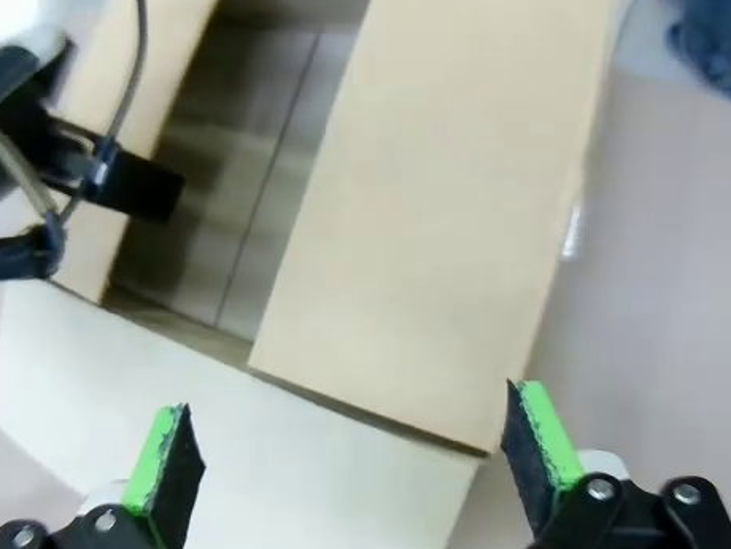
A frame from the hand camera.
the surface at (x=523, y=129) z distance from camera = 0.26 metres
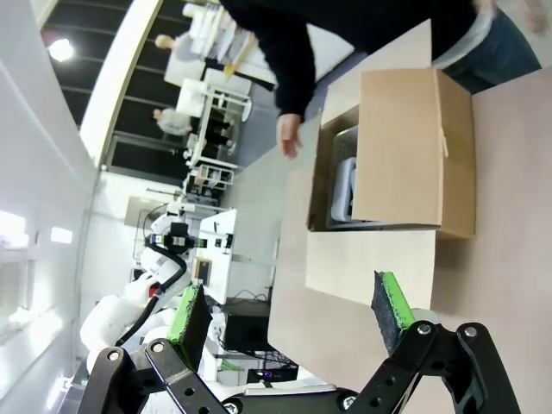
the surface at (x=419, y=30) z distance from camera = 0.47 metres
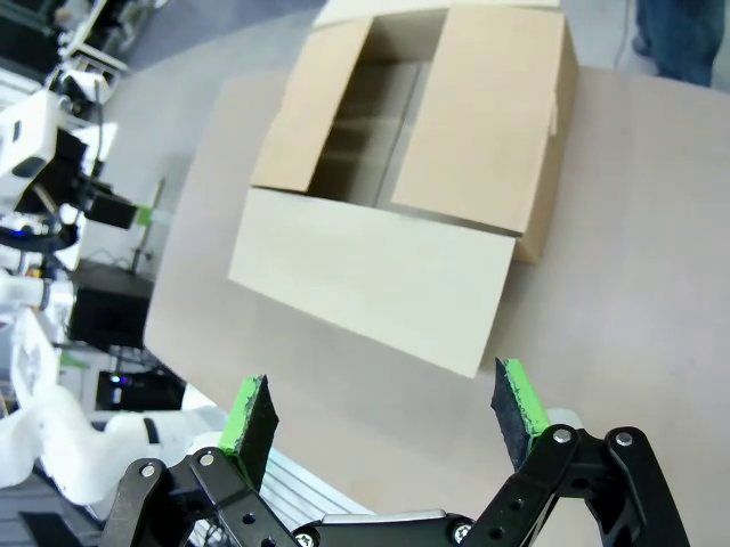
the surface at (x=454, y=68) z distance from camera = 0.36 metres
